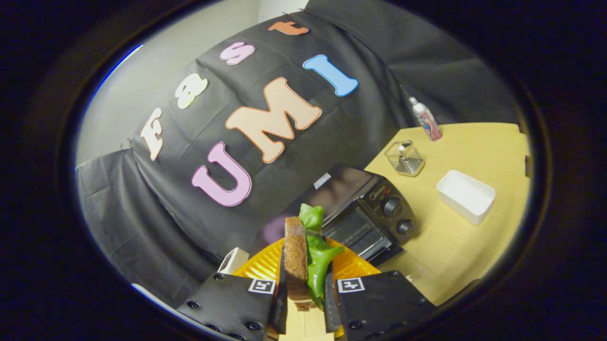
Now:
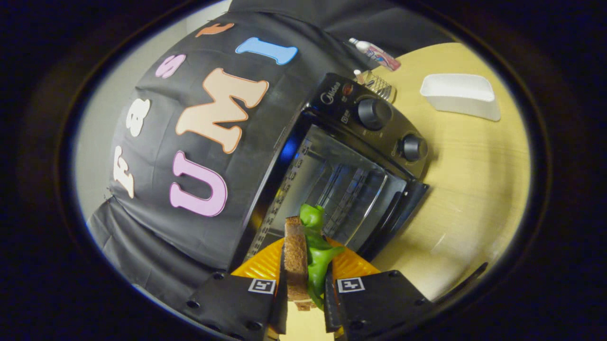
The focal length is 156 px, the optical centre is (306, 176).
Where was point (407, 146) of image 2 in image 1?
[402, 226]
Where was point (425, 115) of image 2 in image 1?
[431, 197]
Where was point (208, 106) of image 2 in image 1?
[263, 114]
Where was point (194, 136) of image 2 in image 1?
[240, 135]
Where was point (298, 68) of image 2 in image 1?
[351, 105]
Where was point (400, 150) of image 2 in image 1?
[397, 227]
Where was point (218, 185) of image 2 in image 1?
[244, 184]
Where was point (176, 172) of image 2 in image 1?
[210, 158]
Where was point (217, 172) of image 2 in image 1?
[248, 173]
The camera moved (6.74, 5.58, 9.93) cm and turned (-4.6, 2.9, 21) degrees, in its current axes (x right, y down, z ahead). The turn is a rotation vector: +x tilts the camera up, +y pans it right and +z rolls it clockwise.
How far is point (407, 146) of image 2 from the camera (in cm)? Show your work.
Same point in image 1: (402, 226)
Lens distortion: too large to triangulate
Depth by eye ≈ 13.7 cm
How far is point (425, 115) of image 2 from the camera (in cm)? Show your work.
Same point in image 1: (431, 197)
Lens distortion: too large to triangulate
Depth by eye ≈ 20.8 cm
